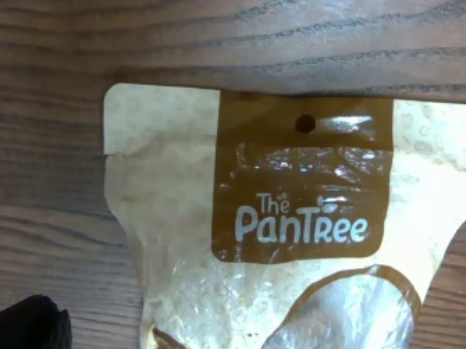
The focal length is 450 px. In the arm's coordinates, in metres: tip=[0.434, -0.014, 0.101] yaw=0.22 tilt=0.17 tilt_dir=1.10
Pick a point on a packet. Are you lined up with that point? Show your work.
Packet: pixel (292, 202)
Where the gripper would land: (252, 184)
Offset right in the picture: about 0.016 m
Offset up in the picture: about -0.007 m
Picture right, in the arm's axes = (cos(yaw), sin(yaw)) = (cos(0.22), sin(0.22)) = (0.976, 0.218)
Picture up, in the arm's axes = (-sin(yaw), cos(yaw)) = (-0.218, 0.976)
Move = offset right * picture right + offset up * picture up = 0.016 * (0.976, 0.218) + (-0.007) * (-0.218, 0.976) = (0.017, -0.003) m
Target = tip + move = (0.434, -0.014) + (0.017, -0.003) = (0.451, -0.017) m
Length of the move = sqrt(0.017^2 + (-0.003)^2) = 0.017 m
Lined up (within 0.02 m)? 0.017 < 0.02, so yes
